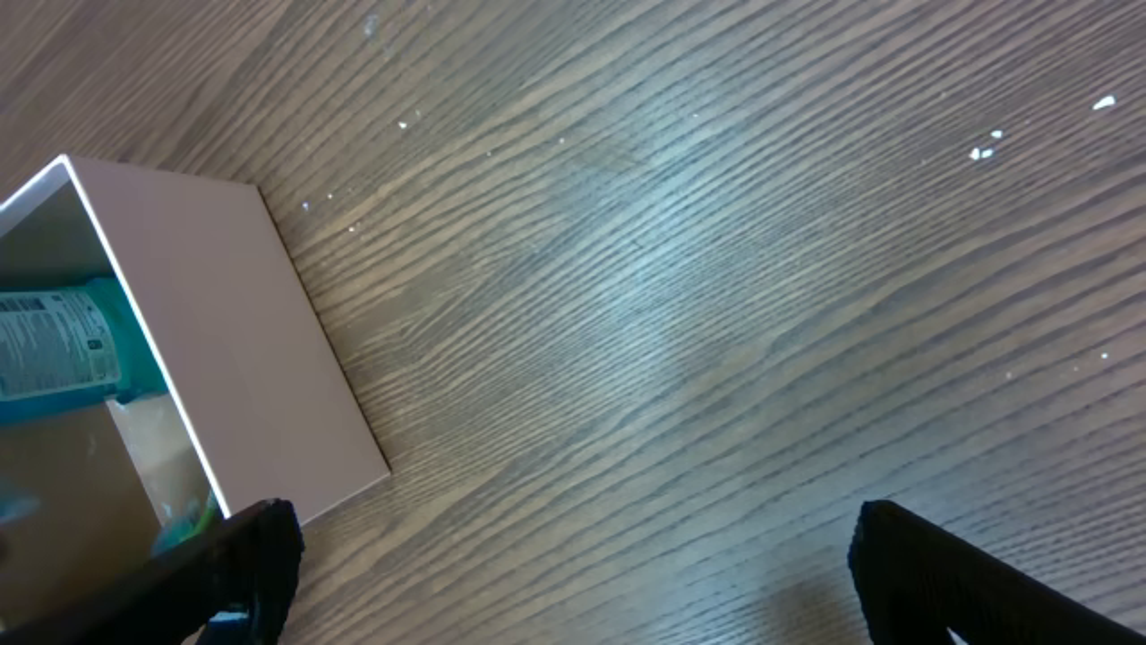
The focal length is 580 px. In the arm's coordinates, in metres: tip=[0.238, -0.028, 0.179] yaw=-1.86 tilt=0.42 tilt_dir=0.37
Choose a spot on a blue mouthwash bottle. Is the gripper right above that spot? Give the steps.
Blue mouthwash bottle: at (77, 361)
Going straight down, the gripper lands at: (675, 357)
Offset right in the image ≈ -0.307 m
Offset up in the image ≈ -0.010 m
Image right, in the arm's axes = (cos(yaw), sin(yaw)) = (cos(-1.86), sin(-1.86)) = (-0.285, -0.958)
Image up, in the arm's axes = (-sin(yaw), cos(yaw)) = (0.958, -0.285)
Move = offset right * image right + offset up * image up = -0.307 * (-0.285, -0.958) + (-0.010) * (0.958, -0.285) = (0.078, 0.297) m
New position = tip + move = (0.238, -0.028) + (0.078, 0.297) = (0.316, 0.269) m
Length of the move = sqrt(0.078^2 + 0.297^2) = 0.307 m
Lined up (within 0.02 m)? 0.307 >= 0.02, so no
